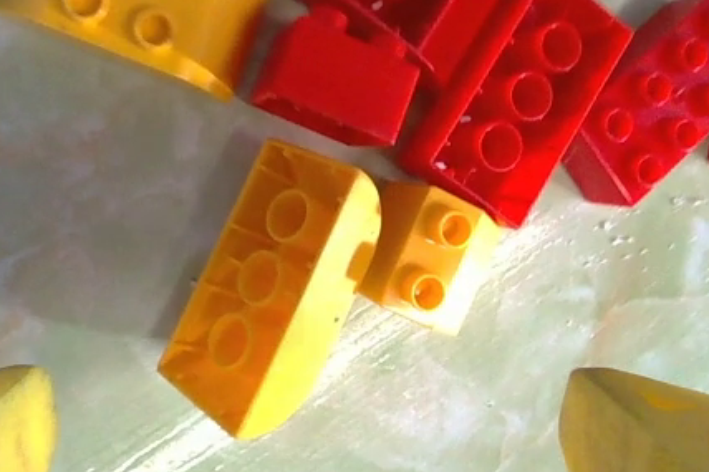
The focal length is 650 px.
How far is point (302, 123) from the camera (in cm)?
17.3
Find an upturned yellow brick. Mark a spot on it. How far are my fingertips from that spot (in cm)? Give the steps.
Where the fingertips would meet: pixel (307, 358), depth: about 9.5 cm
Upturned yellow brick: pixel (269, 285), depth: about 15.0 cm
Forward = object depth - fingertip depth = 15.0 - 9.5 = 5.5 cm
Right of the fingertips: about -0.8 cm
Down from the fingertips: about 0.0 cm
Straight-line distance = sqrt(forward^2 + right^2 + down^2) = sqrt(5.5^2 + (-0.8)^2 + 0.0^2) = 5.6 cm
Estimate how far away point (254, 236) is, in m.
0.157
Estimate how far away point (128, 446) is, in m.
0.167
